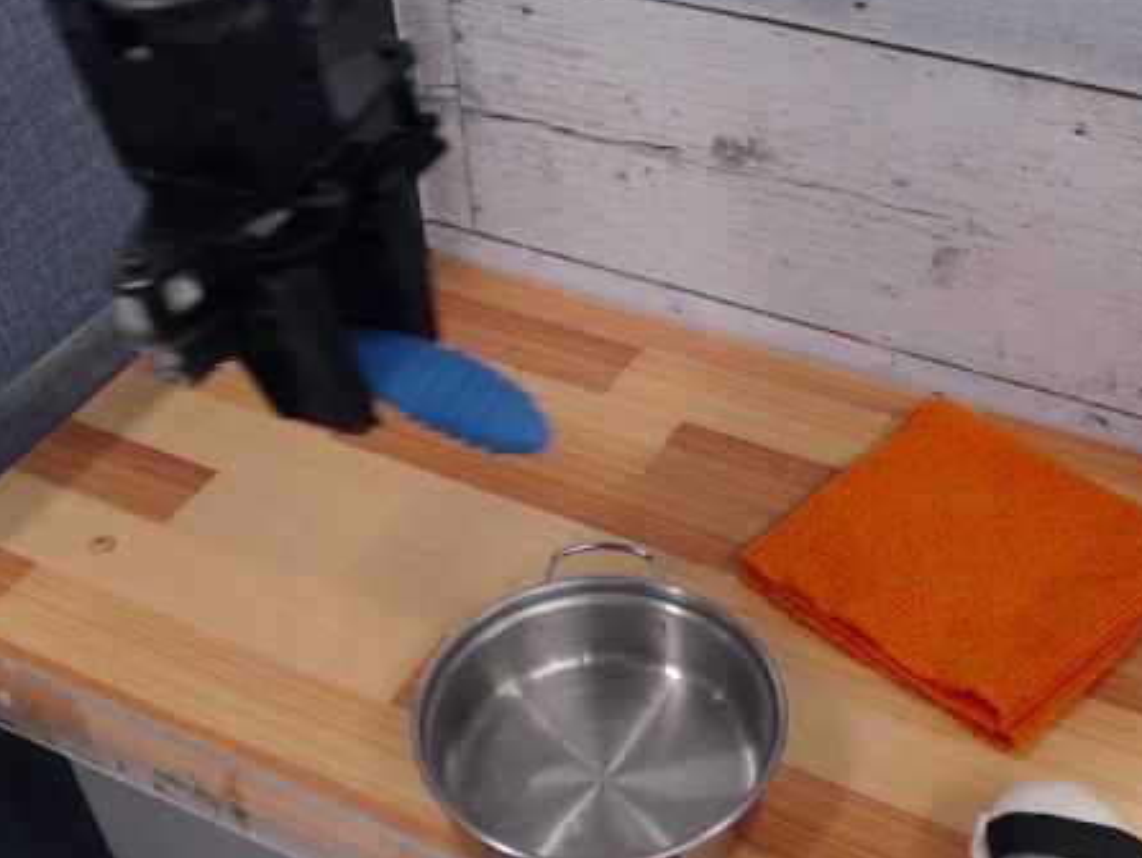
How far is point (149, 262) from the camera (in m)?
0.324
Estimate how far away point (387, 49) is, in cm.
37.5
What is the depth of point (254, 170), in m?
0.332
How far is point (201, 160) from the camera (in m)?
0.338
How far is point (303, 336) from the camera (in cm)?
34.9
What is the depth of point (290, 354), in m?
0.353
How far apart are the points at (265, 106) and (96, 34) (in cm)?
3.8
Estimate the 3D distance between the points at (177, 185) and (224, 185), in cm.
1.4
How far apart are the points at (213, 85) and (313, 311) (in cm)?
5.3
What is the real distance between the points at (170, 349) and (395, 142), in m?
0.084
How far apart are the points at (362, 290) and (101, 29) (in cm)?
8.7
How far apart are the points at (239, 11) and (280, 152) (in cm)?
3.0
